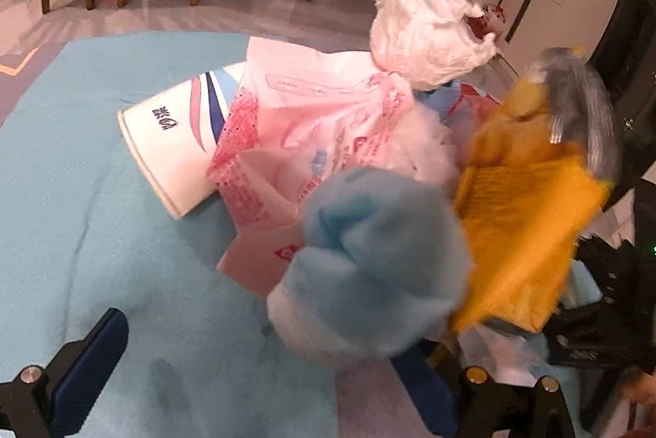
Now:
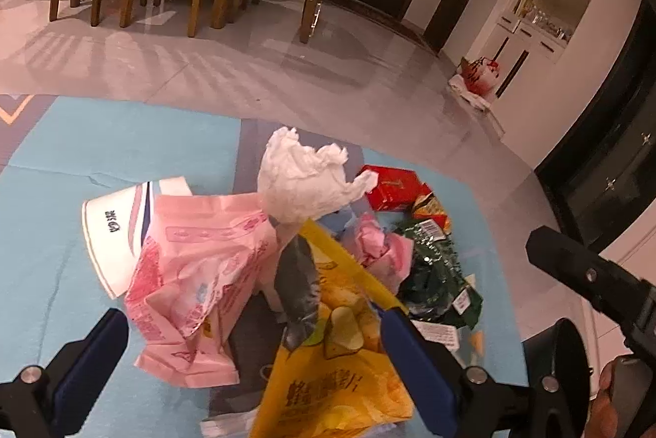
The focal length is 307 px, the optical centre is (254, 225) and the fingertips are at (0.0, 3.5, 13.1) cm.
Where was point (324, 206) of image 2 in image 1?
[457, 63]
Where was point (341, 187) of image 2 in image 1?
[471, 46]
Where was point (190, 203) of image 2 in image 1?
[294, 53]
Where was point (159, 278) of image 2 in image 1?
[257, 144]
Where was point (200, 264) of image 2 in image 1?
[314, 127]
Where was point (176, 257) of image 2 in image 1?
[282, 107]
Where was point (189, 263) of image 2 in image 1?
[299, 123]
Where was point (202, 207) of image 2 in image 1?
[310, 60]
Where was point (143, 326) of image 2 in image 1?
[234, 194]
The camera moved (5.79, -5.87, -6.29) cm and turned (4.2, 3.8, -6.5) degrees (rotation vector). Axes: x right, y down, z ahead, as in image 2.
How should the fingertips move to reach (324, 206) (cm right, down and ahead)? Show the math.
Match in image 1: (457, 63)
Lens distortion: too large to triangulate
Depth ≈ 18.3 cm
Right of the camera = (x − centre x) × depth ÷ focal length = (324 − 254) × 18.3 ÷ 307 = 4.2 cm
Down from the camera = (y − centre y) × depth ÷ focal length = (206 − 225) × 18.3 ÷ 307 = -1.1 cm
From the fingertips = (right, down, depth) − fingertips = (4.2, -1.1, 18.3) − (0.0, 3.5, 13.1) = (4.2, -4.6, 5.2) cm
Between the fingers? no
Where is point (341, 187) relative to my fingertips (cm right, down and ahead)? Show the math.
Match in image 1: (471, 46)
Lens distortion: too large to triangulate
Depth ≈ 17.8 cm
Right of the camera ≈ 5.2 cm
Down from the camera ≈ -2.3 cm
From the fingertips = (right, down, depth) − fingertips = (5.2, -2.3, 17.8) − (0.0, 3.5, 13.1) = (5.2, -5.8, 4.7) cm
Between the fingers? no
